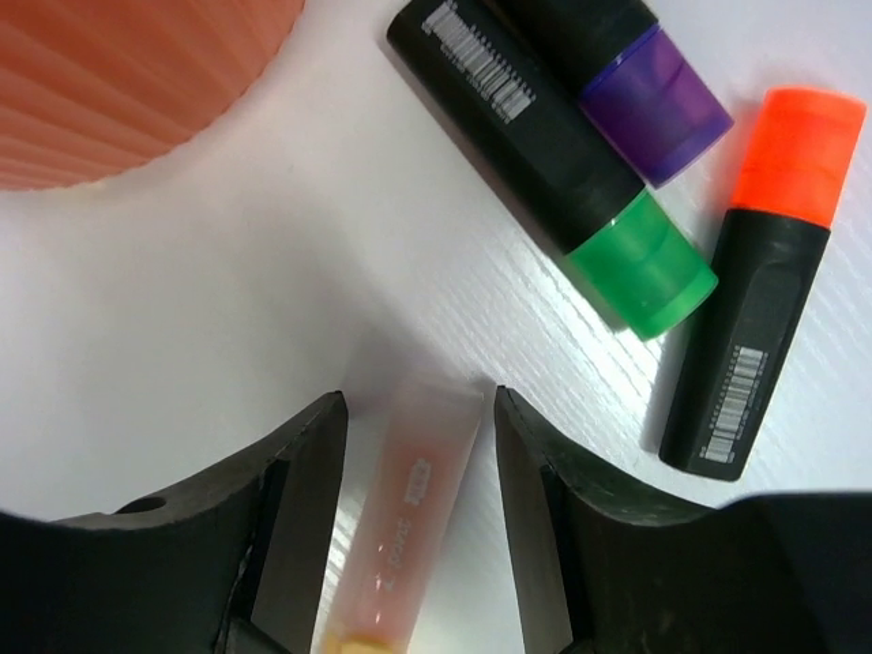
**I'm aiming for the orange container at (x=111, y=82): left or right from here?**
Left.

